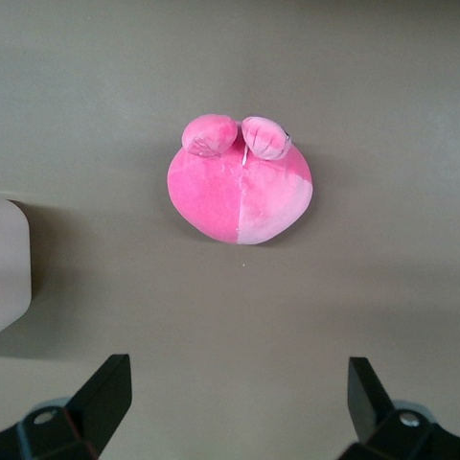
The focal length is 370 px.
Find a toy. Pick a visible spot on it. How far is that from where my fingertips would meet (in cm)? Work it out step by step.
Where the fingertips would meet: pixel (243, 366), depth: about 16.4 cm
Toy: pixel (242, 192), depth: about 41.7 cm
Ahead = object depth - fingertip depth = 41.7 - 16.4 = 25.3 cm
Right of the fingertips: about -1.7 cm
Down from the fingertips: about -10.4 cm
Distance = sqrt(ahead^2 + right^2 + down^2) = sqrt(25.3^2 + (-1.7)^2 + (-10.4)^2) = 27.4 cm
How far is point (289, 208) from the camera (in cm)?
46.4
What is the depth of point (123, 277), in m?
0.582
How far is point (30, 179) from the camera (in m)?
0.558
